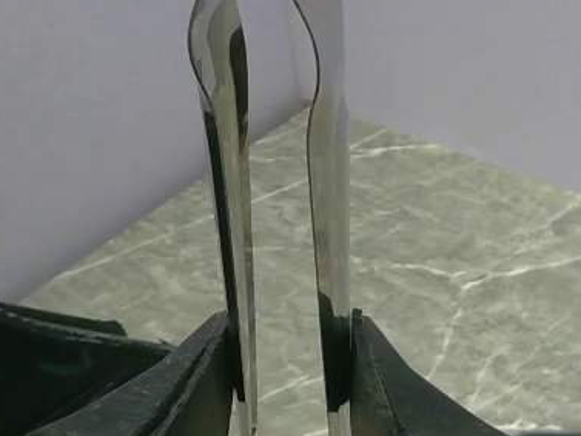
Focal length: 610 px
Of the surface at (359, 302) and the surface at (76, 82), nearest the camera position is the surface at (359, 302).
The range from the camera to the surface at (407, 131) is 27 in.
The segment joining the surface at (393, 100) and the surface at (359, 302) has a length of 11 in.
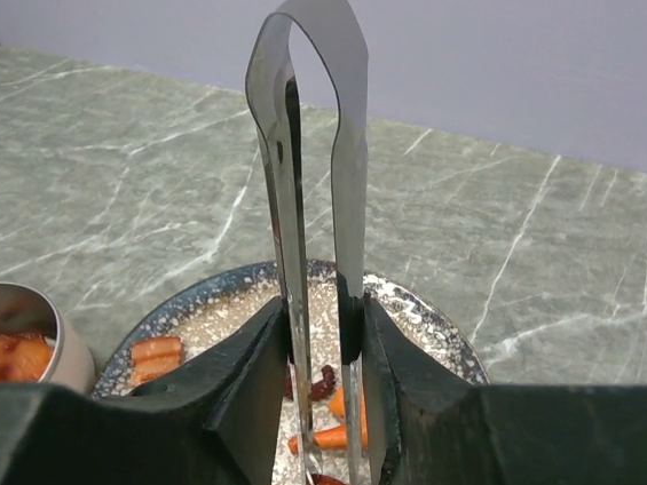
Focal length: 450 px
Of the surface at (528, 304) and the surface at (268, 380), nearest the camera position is the surface at (268, 380).
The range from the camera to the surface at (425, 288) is 15 in.
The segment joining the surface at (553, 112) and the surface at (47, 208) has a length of 21 in.
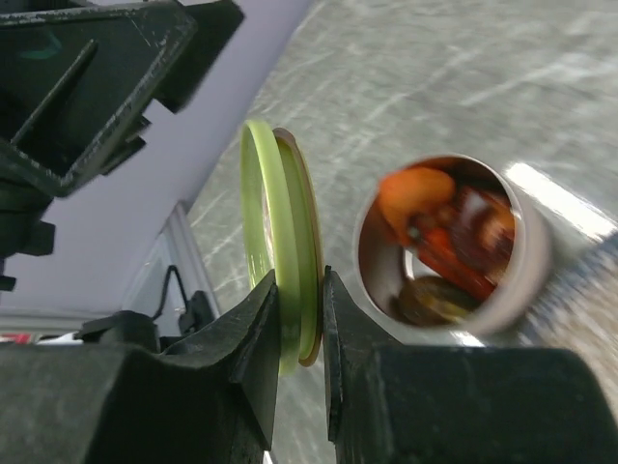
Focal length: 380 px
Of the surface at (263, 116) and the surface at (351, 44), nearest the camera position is the surface at (351, 44).
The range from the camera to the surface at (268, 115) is 21 in.
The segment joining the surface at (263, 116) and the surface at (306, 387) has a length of 14 in.
